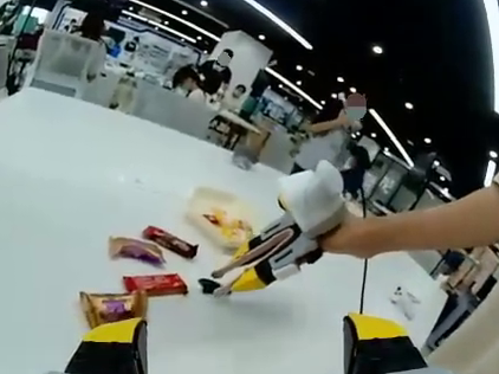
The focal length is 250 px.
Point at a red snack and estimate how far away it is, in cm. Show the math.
Location: (151, 233)
Edge pixels: (144, 229), (195, 254)
Span in pixels = sqrt((195 - 144)^2 + (254 - 229)^2) = 57 px
True span: about 9.4 cm
Depth = focal length * true span / span in pixels = 250 * 9.4 / 57 = 41.2 cm
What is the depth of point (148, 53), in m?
4.828
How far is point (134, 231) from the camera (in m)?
0.385
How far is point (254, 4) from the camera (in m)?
2.959
